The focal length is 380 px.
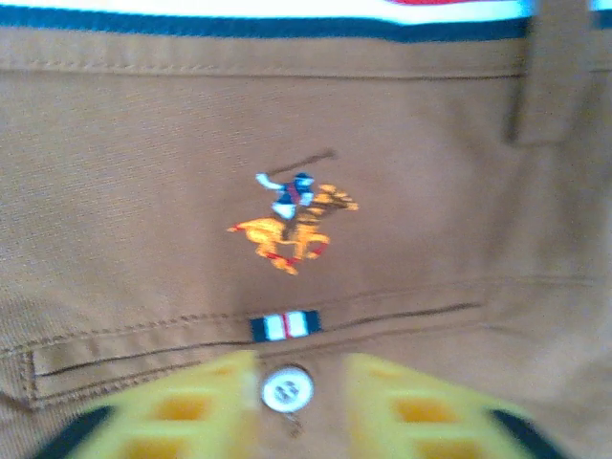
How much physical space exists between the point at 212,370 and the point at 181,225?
0.049 m

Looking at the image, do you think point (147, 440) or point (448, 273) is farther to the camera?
point (448, 273)

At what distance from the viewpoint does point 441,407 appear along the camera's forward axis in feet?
0.217

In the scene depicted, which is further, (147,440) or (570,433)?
(570,433)

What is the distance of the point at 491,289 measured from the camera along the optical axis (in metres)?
0.131

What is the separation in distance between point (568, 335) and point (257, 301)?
4.46 inches

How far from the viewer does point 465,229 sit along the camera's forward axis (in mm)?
129

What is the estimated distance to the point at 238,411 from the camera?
64 millimetres

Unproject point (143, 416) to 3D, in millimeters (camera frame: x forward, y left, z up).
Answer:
(62, 26, -31)

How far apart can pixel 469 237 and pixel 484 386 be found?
54 millimetres

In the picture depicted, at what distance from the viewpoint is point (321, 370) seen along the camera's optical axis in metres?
0.126

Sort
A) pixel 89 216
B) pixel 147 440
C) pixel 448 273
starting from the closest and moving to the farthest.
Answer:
pixel 147 440 → pixel 89 216 → pixel 448 273

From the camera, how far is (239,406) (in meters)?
0.065

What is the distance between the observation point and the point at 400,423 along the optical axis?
0.062 m

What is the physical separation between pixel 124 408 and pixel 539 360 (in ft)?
0.451

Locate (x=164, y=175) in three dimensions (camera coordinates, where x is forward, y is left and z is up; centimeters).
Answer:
(11.1, 4.0, 1.7)

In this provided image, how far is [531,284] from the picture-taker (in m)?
0.133

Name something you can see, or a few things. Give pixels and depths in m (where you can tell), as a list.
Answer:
- striped tag (285, 325)
- stitched polo rider (292, 225)
- small pale button (286, 391): 0.119 m
